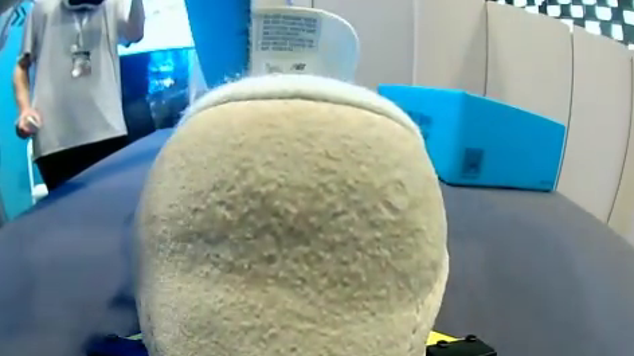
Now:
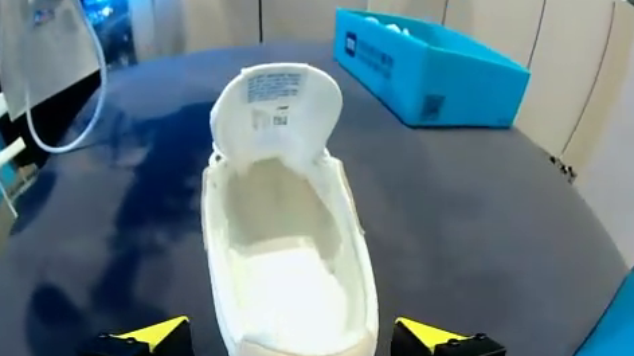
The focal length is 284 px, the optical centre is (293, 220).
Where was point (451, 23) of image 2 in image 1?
hidden
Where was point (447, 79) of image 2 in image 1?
[485, 130]
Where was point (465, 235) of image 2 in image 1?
[520, 274]
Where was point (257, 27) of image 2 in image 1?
hidden
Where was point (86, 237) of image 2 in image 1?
[82, 229]
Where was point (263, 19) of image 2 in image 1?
hidden
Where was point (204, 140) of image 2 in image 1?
hidden
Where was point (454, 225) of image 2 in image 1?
[507, 263]
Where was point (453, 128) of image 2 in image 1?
[495, 188]
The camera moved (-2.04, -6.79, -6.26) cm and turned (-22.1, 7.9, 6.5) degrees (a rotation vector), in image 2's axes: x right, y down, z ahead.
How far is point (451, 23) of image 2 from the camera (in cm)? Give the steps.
Match in image 1: hidden, so can't triangulate
Estimated depth ≈ 158.1 cm
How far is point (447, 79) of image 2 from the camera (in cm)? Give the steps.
Match in image 1: (485, 130)
Lens distortion: too large to triangulate
Estimated depth ≈ 35.3 cm
